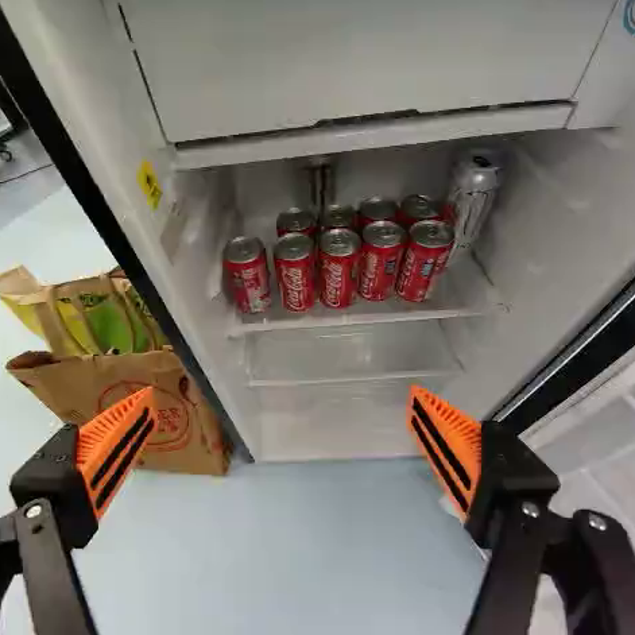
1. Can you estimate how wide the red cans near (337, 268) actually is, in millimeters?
~46 mm
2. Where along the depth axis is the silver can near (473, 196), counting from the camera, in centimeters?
~40.9 cm
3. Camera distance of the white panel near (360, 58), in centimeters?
~22.6 cm
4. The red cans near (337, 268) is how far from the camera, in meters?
~0.411 m
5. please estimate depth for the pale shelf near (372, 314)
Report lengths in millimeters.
~456 mm
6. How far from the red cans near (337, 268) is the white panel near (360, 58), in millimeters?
~220 mm
